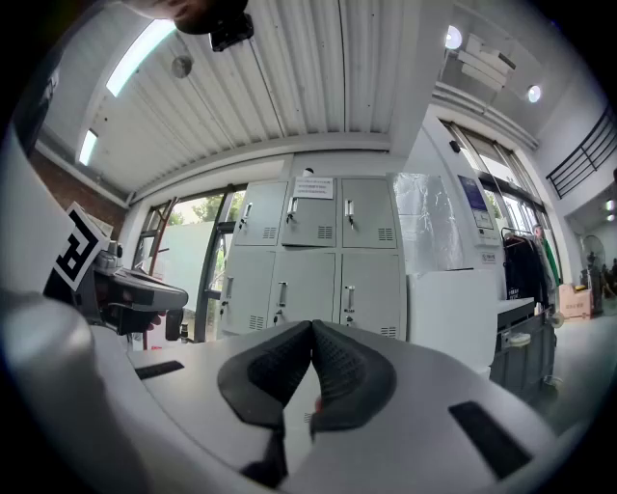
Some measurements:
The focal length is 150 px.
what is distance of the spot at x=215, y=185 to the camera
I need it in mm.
About 2051 mm
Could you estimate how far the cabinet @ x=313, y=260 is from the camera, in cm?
About 66.4 cm
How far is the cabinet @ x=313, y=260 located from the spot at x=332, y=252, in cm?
About 9.1 cm
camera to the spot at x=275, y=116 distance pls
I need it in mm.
About 1359 mm
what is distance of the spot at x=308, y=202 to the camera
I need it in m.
About 0.764 m
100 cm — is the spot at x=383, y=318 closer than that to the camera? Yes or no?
Yes
